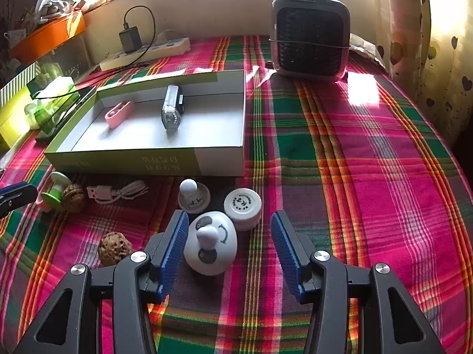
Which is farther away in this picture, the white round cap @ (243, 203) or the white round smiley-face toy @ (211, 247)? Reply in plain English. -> The white round cap, I'd say.
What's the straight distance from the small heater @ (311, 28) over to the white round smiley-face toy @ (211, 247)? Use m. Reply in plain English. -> roughly 0.28 m
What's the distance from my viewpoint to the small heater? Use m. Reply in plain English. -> Looks like 0.23 m.
